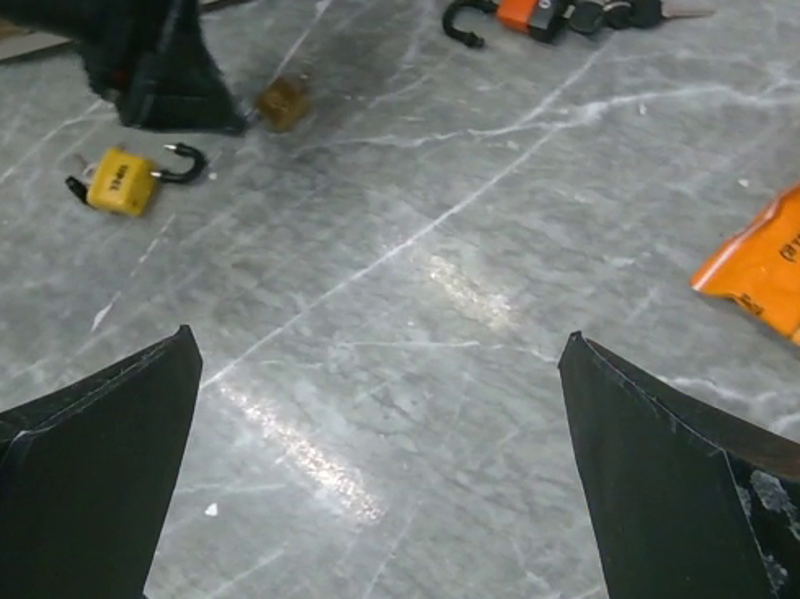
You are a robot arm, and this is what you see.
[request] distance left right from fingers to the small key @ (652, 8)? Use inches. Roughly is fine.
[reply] right by 7 inches
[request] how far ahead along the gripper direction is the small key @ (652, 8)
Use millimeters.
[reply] 318 millimeters
